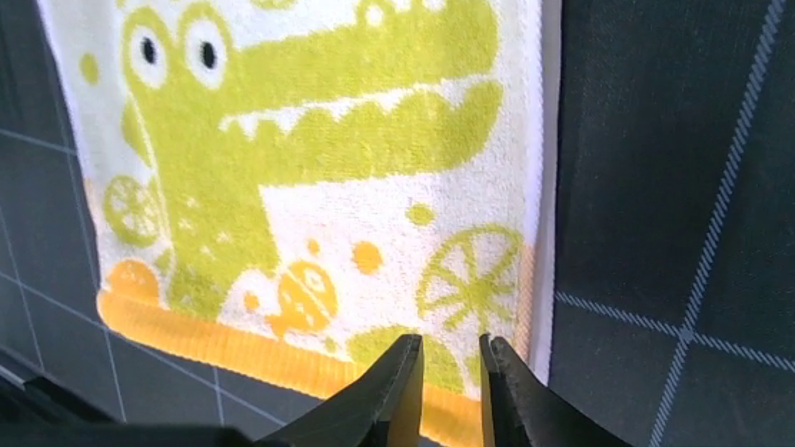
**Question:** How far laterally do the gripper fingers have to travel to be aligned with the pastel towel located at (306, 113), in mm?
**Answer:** 50 mm left.

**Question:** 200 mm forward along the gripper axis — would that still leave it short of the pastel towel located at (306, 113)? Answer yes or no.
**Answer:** No.

